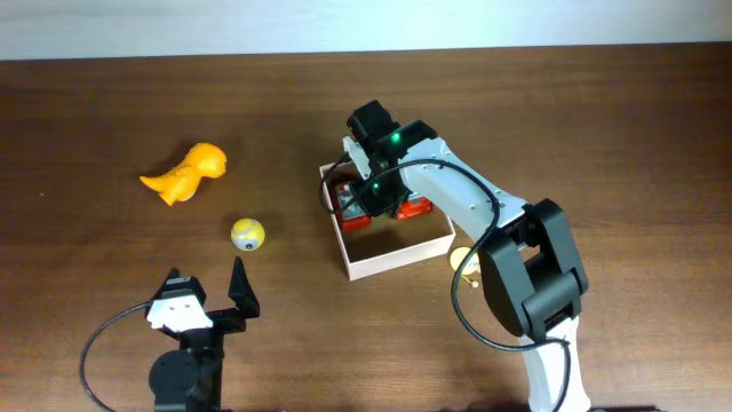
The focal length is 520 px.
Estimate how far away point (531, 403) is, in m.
0.69
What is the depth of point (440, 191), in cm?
60.7
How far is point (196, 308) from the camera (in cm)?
71.0
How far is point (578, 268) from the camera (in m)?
0.54
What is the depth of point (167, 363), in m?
0.60
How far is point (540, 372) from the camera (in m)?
0.61
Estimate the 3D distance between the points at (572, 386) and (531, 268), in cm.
18.3
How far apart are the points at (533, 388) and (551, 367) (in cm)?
8.4
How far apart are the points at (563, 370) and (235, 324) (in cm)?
42.4
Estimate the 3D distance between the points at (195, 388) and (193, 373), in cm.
1.9
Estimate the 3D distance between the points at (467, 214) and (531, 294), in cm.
10.6
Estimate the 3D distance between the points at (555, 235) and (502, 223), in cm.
5.3
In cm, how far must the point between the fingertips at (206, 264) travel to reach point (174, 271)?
4.7
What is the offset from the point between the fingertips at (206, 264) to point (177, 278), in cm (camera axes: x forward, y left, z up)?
0.3, 4.3, -2.1
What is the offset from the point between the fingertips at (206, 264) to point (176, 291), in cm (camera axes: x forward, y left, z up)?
-0.3, 4.3, -3.8
